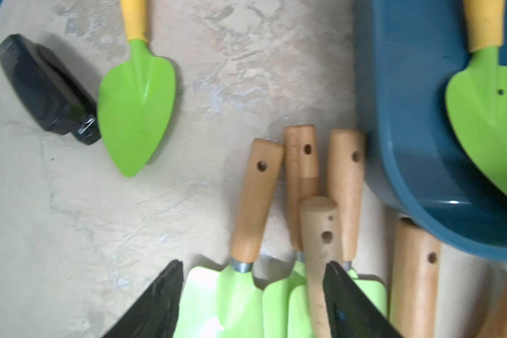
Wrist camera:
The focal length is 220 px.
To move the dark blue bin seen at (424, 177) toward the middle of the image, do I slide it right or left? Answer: left
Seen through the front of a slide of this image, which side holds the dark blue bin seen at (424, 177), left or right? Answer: right
